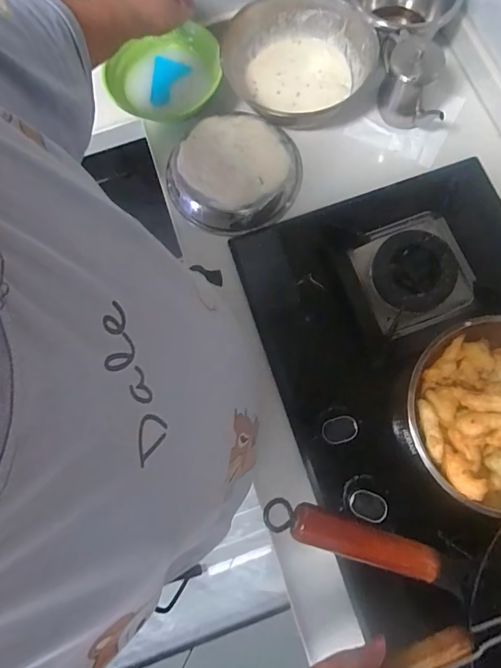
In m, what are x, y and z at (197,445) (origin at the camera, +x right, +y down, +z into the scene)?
(-0.037, 0.081, 0.310)

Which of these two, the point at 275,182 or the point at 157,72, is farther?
the point at 157,72

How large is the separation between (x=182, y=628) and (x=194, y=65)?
1.52 meters

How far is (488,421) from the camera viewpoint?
0.46 m

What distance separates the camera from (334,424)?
547 millimetres

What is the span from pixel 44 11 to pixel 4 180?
1.081 feet

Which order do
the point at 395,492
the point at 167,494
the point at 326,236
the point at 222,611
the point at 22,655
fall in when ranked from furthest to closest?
1. the point at 222,611
2. the point at 326,236
3. the point at 395,492
4. the point at 167,494
5. the point at 22,655

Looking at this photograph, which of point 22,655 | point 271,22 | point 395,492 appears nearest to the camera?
point 22,655

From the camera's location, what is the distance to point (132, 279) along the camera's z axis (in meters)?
0.28

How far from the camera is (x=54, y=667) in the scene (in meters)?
0.21

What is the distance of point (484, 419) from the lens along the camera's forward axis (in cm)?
45.9

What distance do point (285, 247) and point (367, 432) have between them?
309 millimetres

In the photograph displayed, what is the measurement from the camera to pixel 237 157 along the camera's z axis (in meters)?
0.63

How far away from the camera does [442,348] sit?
526mm

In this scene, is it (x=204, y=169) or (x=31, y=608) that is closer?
(x=31, y=608)

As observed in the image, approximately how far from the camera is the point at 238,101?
647 mm

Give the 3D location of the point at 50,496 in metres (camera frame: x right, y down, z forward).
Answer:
(-0.092, 0.075, 0.205)

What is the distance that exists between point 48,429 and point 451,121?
0.76 meters

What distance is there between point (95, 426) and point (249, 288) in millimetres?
433

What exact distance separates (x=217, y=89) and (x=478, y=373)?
1.978 feet

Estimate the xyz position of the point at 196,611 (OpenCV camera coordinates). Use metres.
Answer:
(-0.154, 0.852, 1.325)

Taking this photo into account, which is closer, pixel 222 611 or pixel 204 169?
pixel 204 169

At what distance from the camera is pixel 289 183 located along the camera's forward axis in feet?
2.12
